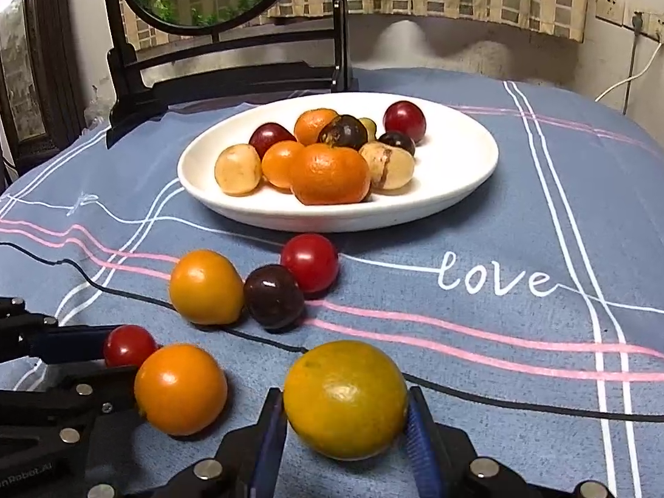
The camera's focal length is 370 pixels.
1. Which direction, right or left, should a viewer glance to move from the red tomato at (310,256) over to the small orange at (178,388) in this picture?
Left.
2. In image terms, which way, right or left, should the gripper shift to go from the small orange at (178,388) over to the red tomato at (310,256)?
Right.
